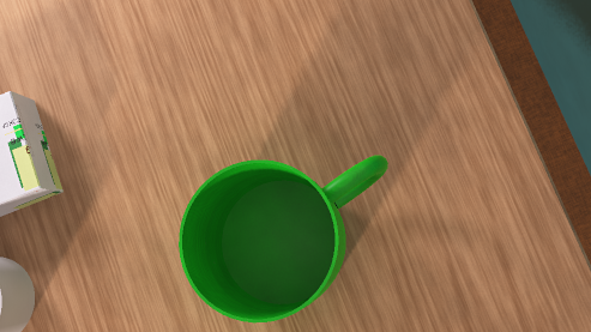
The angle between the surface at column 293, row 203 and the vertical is 90 degrees.
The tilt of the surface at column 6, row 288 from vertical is 2 degrees.
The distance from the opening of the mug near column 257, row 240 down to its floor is 3.0 inches.
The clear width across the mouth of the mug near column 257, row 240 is 3.1 inches.
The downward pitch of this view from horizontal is 80 degrees.
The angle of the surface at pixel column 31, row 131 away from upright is 0 degrees.
